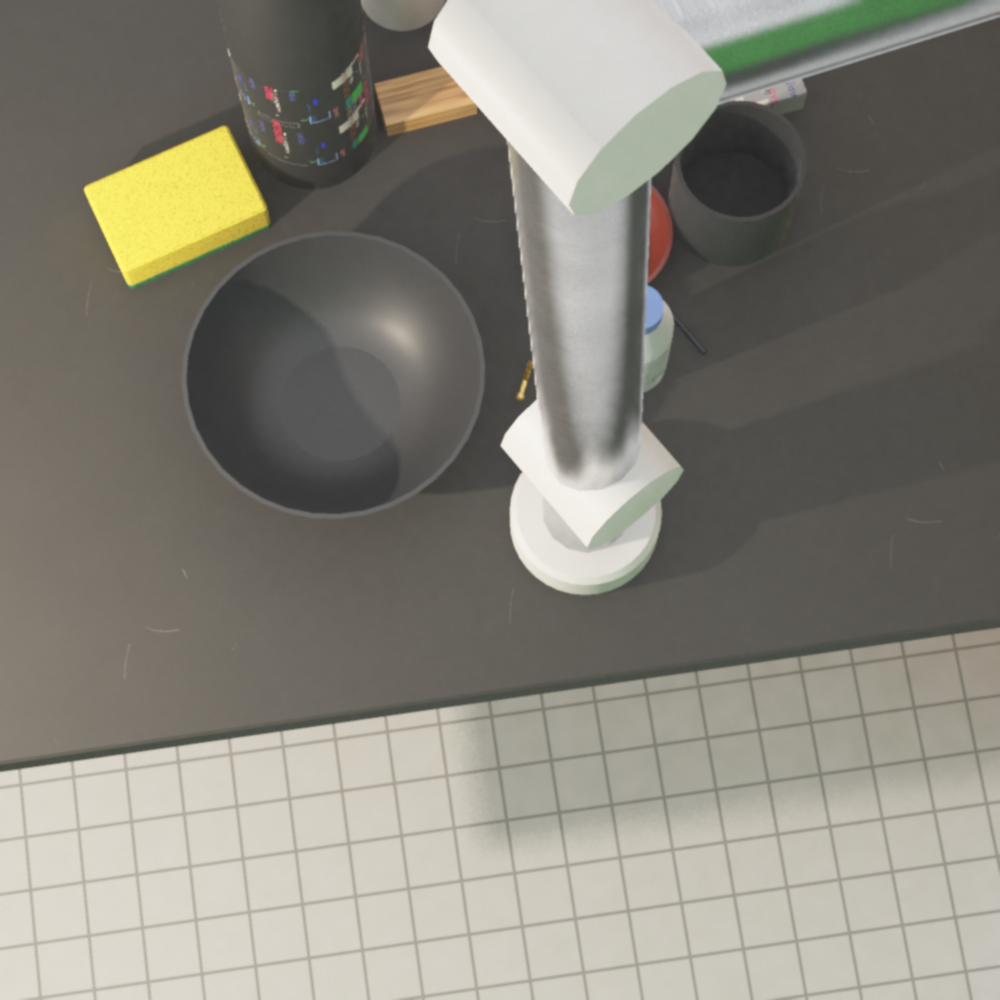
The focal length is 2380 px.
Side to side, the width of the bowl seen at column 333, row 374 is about 20 cm.
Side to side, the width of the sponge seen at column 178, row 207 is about 8 cm.
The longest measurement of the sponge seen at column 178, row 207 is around 11 cm.
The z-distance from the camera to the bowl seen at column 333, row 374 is 160 cm.
